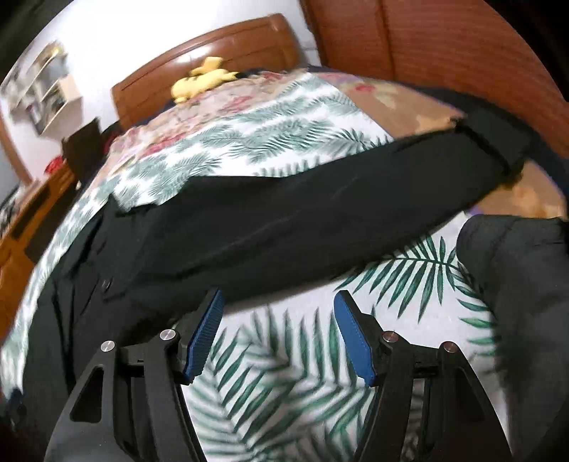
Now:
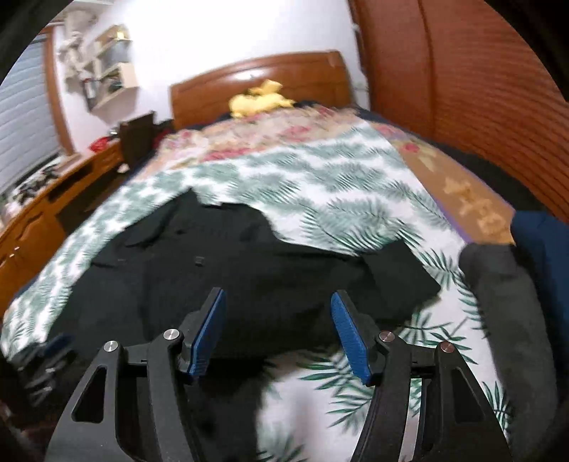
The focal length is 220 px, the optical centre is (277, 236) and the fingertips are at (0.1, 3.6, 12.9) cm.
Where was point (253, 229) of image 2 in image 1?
[161, 226]
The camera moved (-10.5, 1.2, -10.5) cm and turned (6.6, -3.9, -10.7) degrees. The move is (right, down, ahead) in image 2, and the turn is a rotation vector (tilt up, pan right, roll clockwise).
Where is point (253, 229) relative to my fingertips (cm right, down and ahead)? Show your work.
Match in image 1: (161, 226)
Lens distortion: too large to triangulate
Depth ~ 36.8 cm
Right of the camera ~ -4.2 cm
Down from the camera ~ -1.1 cm
From the fingertips = (right, down, depth) - fingertips = (-4.2, -1.1, 36.8) - (0.1, 3.6, 12.9) = (-4.3, -4.7, 23.9) cm
Between the fingers? no
